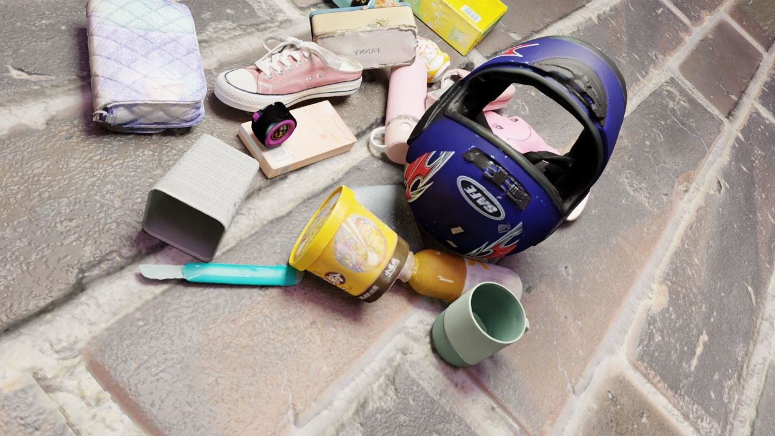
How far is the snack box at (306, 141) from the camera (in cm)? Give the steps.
Endpoints: (250, 153), (343, 120)
True size ≈ 14.3 cm
Apparent size = √((343 − 250)² + (153 − 120)²) = 99 px
Focal length ≈ 560 px
Distance from the camera = focal length × true size / apparent size = 560 × 14.3 / 99 = 80.9 cm
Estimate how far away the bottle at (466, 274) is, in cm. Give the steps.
Endpoints: (403, 267), (521, 295)
True size ≈ 16.9 cm
Apparent size = √((521 − 403)² + (295 − 267)²) = 121 px
Distance from the camera = focal length × true size / apparent size = 560 × 16.9 / 121 = 78.2 cm
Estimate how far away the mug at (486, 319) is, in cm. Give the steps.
Endpoints: (438, 354), (519, 300)
True size ≈ 12.7 cm
Apparent size = √((519 − 438)² + (354 − 300)²) = 97 px
Distance from the camera = focal length × true size / apparent size = 560 × 12.7 / 97 = 73.3 cm
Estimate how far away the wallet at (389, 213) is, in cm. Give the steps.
Endpoints: (353, 187), (421, 249)
True size ≈ 13.5 cm
Apparent size = √((421 − 353)² + (249 − 187)²) = 92 px
Distance from the camera = focal length × true size / apparent size = 560 × 13.5 / 92 = 82.2 cm
